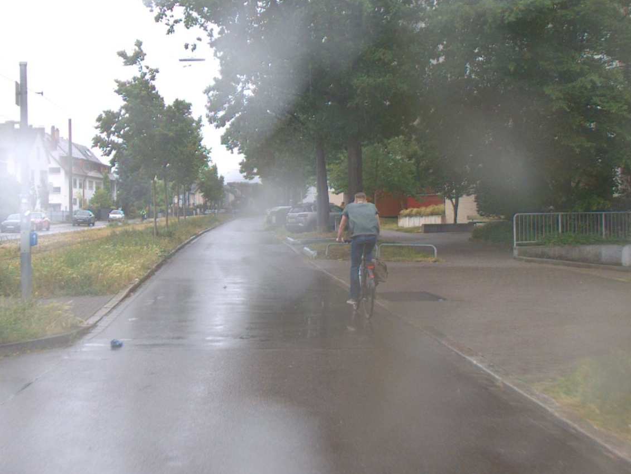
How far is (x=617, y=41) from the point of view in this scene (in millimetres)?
25585

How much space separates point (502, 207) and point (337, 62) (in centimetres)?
750

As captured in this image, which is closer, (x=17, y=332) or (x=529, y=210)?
(x=17, y=332)

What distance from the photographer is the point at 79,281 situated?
16.2 meters

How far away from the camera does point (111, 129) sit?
1375 inches

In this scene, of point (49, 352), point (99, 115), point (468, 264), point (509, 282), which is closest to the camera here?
point (49, 352)

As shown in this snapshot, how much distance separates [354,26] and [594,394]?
22.3m

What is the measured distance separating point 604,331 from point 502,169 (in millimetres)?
20576

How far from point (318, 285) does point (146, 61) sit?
24.6m

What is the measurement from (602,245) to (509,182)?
461 cm

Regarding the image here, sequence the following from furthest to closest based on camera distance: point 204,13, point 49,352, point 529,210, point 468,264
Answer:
point 529,210, point 204,13, point 468,264, point 49,352

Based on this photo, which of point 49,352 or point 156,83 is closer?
point 49,352

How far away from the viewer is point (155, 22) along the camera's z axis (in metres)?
29.7

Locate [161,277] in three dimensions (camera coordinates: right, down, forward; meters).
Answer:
(-3.53, 0.88, 20.50)

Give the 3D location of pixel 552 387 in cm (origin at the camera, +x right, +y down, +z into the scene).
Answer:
(196, 118, 770)

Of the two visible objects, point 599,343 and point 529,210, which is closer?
point 599,343

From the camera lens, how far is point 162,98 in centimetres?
4060

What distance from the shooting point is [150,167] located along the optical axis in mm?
35160

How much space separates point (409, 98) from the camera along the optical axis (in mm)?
27298

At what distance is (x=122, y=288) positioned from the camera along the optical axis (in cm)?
1659

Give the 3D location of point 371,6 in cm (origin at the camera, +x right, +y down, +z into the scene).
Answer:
(148, -577, 2374)

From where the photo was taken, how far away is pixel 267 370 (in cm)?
850

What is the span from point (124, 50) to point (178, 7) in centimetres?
507
